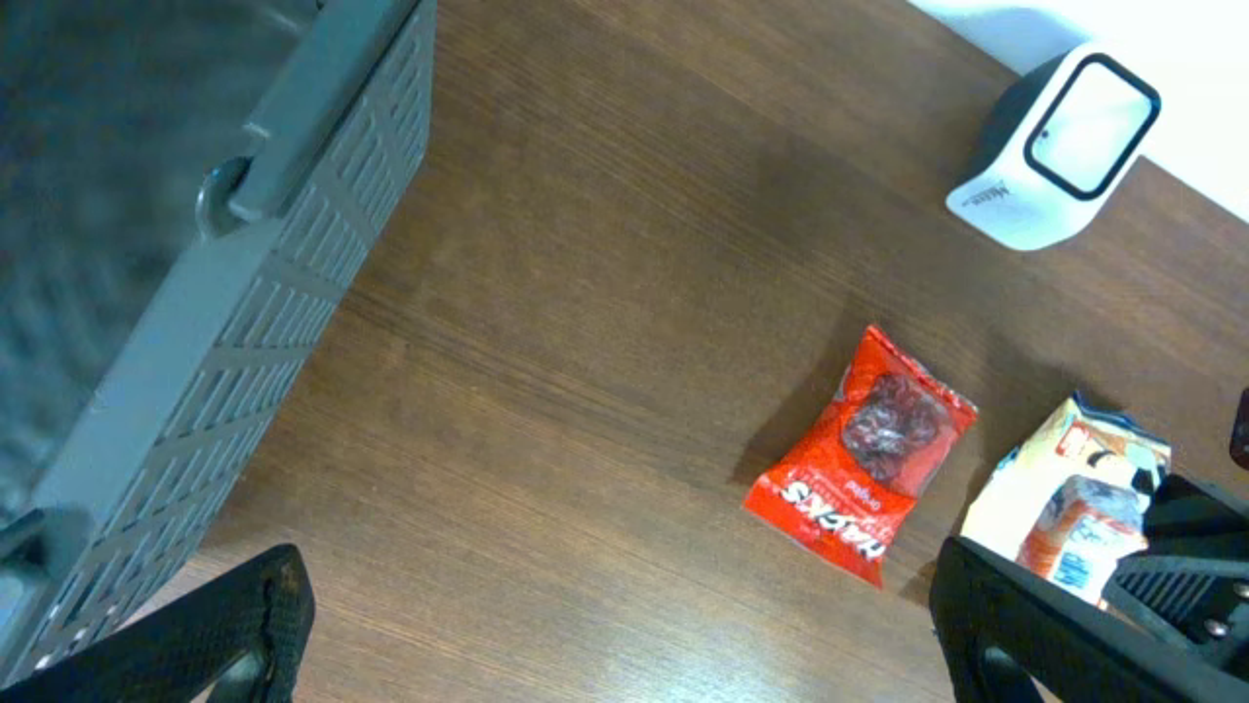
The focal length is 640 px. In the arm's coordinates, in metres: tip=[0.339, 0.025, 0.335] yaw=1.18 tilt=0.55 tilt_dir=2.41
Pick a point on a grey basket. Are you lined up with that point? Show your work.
Grey basket: pixel (123, 495)
Going straight down, the gripper lands at: (521, 430)
Error right in the picture ~ -0.106 m
Error up in the picture ~ 0.001 m
Picture right, in the arm's axes = (cos(yaw), sin(yaw)) = (cos(1.18), sin(1.18)) = (0.381, 0.925)
Picture up, in the arm's axes = (-sin(yaw), cos(yaw)) = (-0.925, 0.381)
Move = error right * picture right + error up * picture up = -0.106 * (0.381, 0.925) + 0.001 * (-0.925, 0.381) = (-0.041, -0.098) m
Goal = tip + move = (0.339, 0.025) + (-0.041, -0.098) = (0.298, -0.073) m
Length of the move = sqrt((-0.041)**2 + (-0.098)**2) = 0.106 m
Lined up (within 0.02 m)? 0.106 >= 0.02, so no
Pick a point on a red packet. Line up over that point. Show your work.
Red packet: pixel (840, 491)
Going straight down, the gripper lands at: (521, 430)
Error right in the picture ~ 0.222 m
Error up in the picture ~ -0.040 m
Picture right, in the arm's axes = (cos(yaw), sin(yaw)) = (cos(1.18), sin(1.18)) = (0.381, 0.925)
Picture up, in the arm's axes = (-sin(yaw), cos(yaw)) = (-0.925, 0.381)
Move = error right * picture right + error up * picture up = 0.222 * (0.381, 0.925) + (-0.040) * (-0.925, 0.381) = (0.122, 0.190) m
Goal = tip + move = (0.339, 0.025) + (0.122, 0.190) = (0.461, 0.215) m
Length of the move = sqrt(0.122**2 + 0.190**2) = 0.226 m
Lined up before the move (within 0.02 m)? 0.226 >= 0.02, so no
